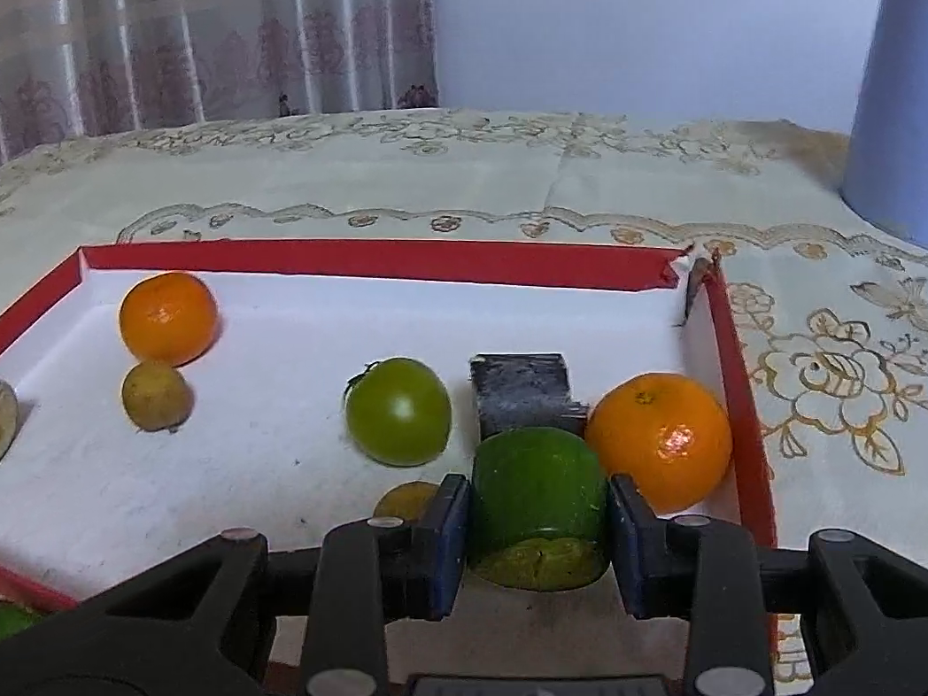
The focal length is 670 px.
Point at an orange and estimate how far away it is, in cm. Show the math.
Pixel: (663, 432)
Edge pixels: (614, 389), (714, 488)
Size in the image = sqrt((714 - 614)**2 + (488 - 389)**2) = 141 px
Actual size ~ 4.2 cm
Depth = focal length * actual size / size in the image = 670 * 4.2 / 141 = 20.0 cm
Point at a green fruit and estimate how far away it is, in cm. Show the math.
Pixel: (398, 405)
Edge pixels: (398, 358), (398, 466)
Size in the image = 466 - 358 = 108 px
Actual size ~ 3.5 cm
Depth = focal length * actual size / size in the image = 670 * 3.5 / 108 = 21.7 cm
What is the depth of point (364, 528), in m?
0.09
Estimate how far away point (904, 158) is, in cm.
36.9
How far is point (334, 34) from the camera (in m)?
1.13
